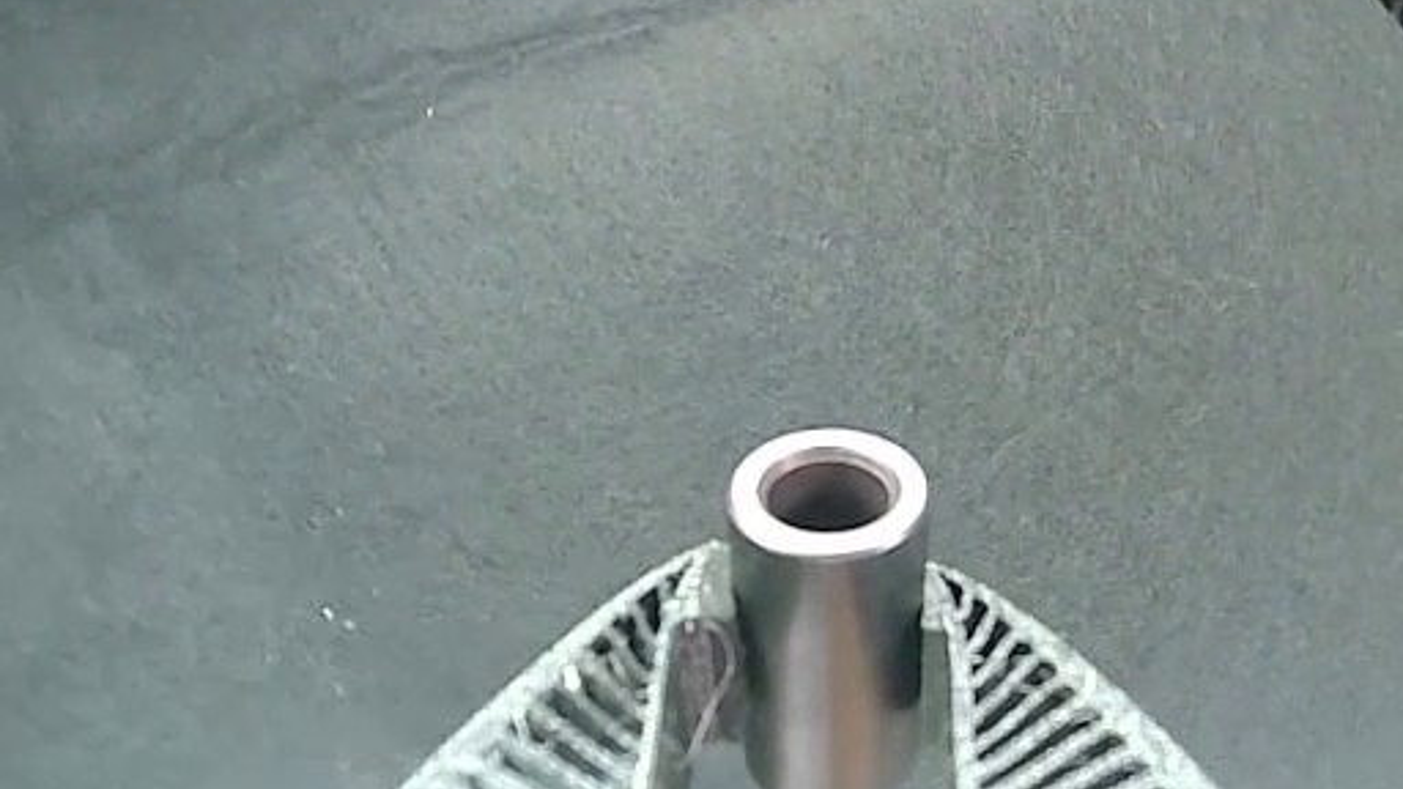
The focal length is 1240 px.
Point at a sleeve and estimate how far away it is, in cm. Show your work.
Pixel: (826, 664)
Edges: (738, 621), (922, 621)
Size in pixels = 922 - 738 = 184 px
Real size ≈ 1.8 cm
Depth = focal length * real size / size in pixels = 1240 * 1.8 / 184 = 12.1 cm
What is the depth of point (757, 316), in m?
0.30
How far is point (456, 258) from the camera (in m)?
0.28
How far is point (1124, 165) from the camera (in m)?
0.37
